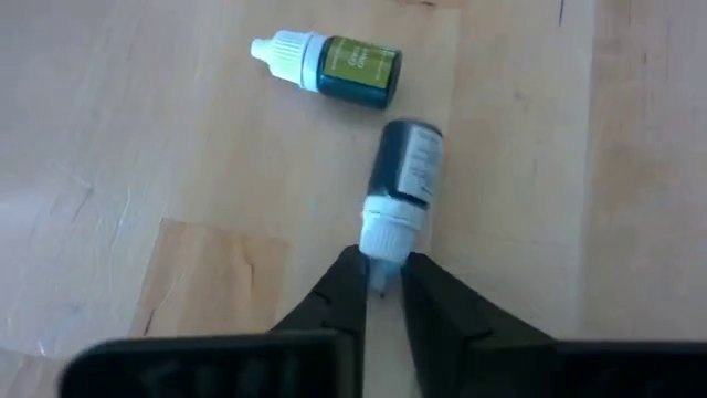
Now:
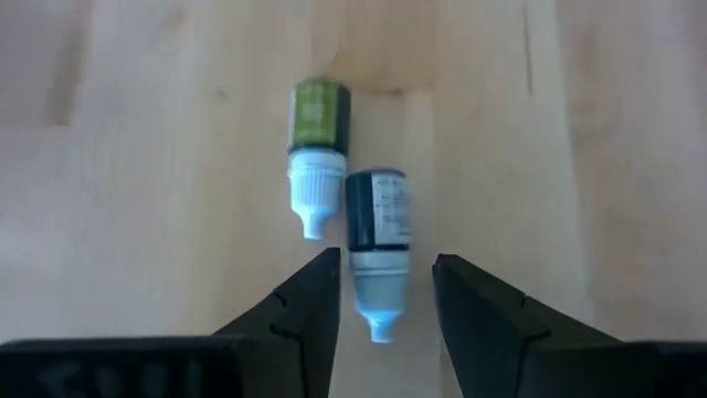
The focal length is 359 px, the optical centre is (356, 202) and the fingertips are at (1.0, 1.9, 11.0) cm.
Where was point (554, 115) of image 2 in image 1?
[579, 47]
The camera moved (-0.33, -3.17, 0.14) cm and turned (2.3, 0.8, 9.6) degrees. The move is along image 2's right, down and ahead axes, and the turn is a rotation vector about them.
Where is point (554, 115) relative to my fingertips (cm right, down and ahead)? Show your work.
Same point in image 1: (579, 47)
Lens distortion: small
Corrected for the turn = (579, 47) rotated by (-2.3, -0.8, -9.6) degrees = (541, 31)
Parallax in y = 31 − 115 = -84 px
Pixels from centre = 31 − 202 = -171 px
Depth = (focal length × move down − pixels from centre × move ahead) ÷ parallax = (359 × (-3.17) − (-171) × 0.14) ÷ (-84) = (-1138.03 − (-23.94)) ÷ (-84) = -1114.09 ÷ (-84) = 13.3 cm
Right of the camera = (x − centre x) × depth ÷ focal length = (554 − 356) × 13.3 ÷ 359 = 7.3 cm
Down from the camera = (y − centre y) × depth ÷ focal length = (115 − 202) × 13.3 ÷ 359 = -3.2 cm
From the fingertips = (right, down, depth) − fingertips = (7.3, -3.2, 13.3) − (1.0, 1.9, 11.0) = (6.3, -5.1, 2.3) cm
Would the fingertips close on that exact spot? no
